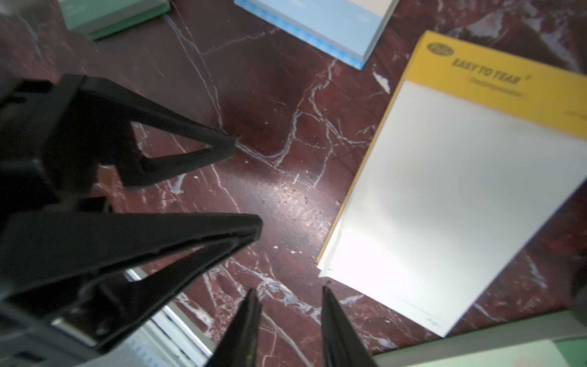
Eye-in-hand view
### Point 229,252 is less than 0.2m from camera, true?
Yes

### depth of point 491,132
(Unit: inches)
Depth: 4.2in.

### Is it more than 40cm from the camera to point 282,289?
No

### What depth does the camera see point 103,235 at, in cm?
Approximately 6.2cm.

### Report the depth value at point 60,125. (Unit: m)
I'd say 0.082m.

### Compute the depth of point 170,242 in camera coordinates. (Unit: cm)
The depth is 7.1cm.

